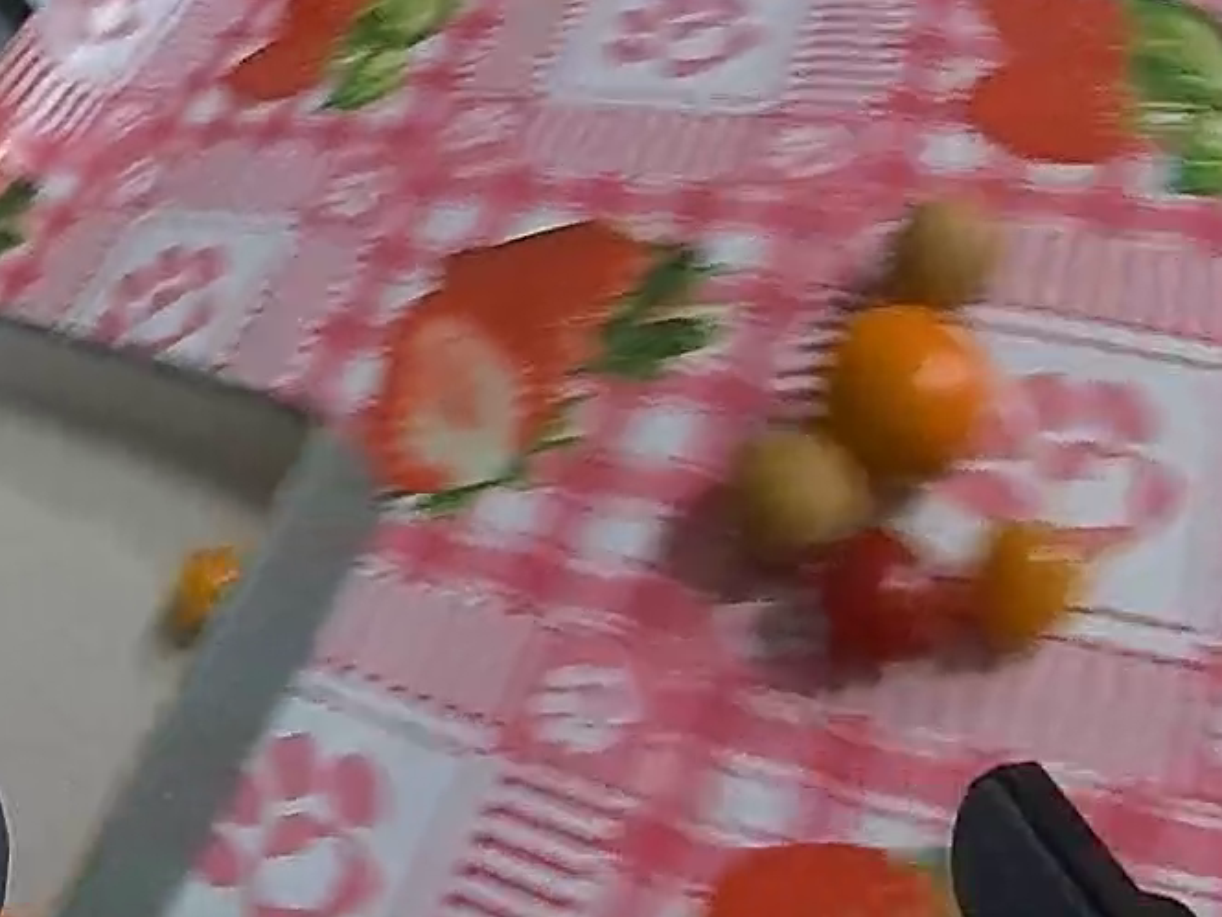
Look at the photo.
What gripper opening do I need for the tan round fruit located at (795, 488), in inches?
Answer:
1.0
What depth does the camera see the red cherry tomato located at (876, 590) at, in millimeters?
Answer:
191
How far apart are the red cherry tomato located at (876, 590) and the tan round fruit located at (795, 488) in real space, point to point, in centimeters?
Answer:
2.4
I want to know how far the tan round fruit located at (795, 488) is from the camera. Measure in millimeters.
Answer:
202
